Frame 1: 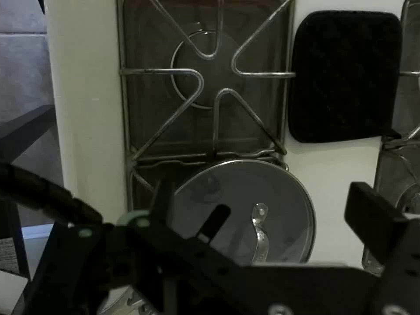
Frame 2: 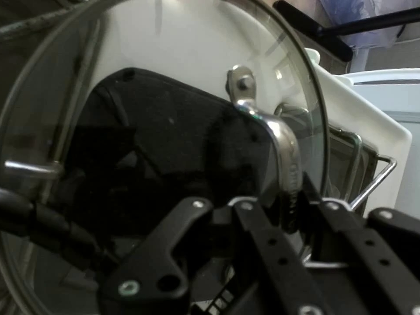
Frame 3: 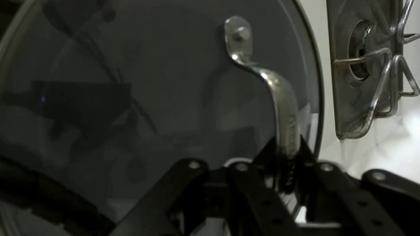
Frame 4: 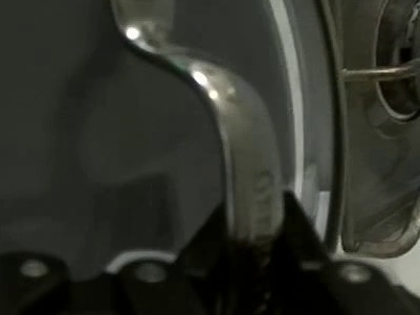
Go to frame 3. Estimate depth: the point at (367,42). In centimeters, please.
43.0

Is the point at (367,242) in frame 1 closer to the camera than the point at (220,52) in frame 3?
Yes.

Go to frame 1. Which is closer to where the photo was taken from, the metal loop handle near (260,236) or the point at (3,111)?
metal loop handle near (260,236)

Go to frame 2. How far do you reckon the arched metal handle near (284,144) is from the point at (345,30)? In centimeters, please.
151.6

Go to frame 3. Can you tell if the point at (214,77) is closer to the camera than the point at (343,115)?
Yes.

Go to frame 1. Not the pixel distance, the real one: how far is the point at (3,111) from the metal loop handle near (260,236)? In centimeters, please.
123.8

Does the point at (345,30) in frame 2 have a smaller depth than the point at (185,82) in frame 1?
No.

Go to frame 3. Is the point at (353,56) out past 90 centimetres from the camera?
No.

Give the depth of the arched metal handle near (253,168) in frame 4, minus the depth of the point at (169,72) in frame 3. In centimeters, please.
-3.4

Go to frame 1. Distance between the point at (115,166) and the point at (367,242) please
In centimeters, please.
31.1

